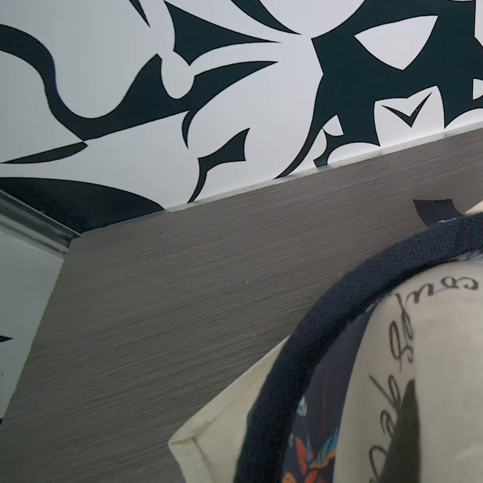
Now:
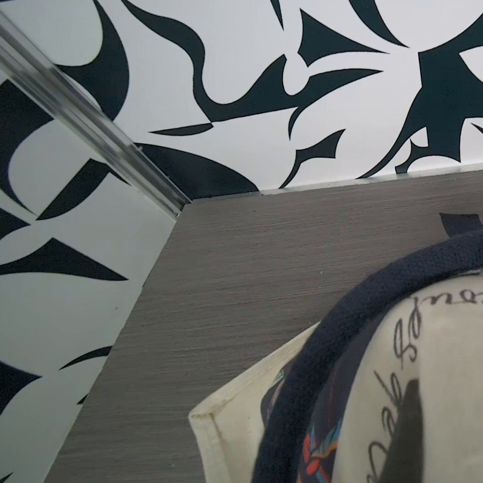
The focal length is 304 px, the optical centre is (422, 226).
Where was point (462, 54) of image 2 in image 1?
[358, 36]
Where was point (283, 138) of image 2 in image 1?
[179, 147]
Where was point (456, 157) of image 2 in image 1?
[375, 141]
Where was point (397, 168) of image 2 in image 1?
[316, 161]
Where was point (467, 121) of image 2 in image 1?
[378, 103]
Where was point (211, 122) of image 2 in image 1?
[83, 141]
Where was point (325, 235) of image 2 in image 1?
[247, 242]
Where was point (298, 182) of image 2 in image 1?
[209, 192]
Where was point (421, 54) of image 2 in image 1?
[315, 40]
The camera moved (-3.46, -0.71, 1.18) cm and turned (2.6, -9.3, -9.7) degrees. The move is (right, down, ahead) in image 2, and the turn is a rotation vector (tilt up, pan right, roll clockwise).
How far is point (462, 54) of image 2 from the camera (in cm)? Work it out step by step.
Match in image 1: (358, 36)
Lens distortion: small, but non-square pixels can throw off triangulation
Depth by eye ≈ 41.6 cm
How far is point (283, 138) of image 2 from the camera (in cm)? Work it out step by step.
Match in image 1: (179, 147)
Lens distortion: small, but non-square pixels can throw off triangulation
Depth by eye ≈ 49.5 cm
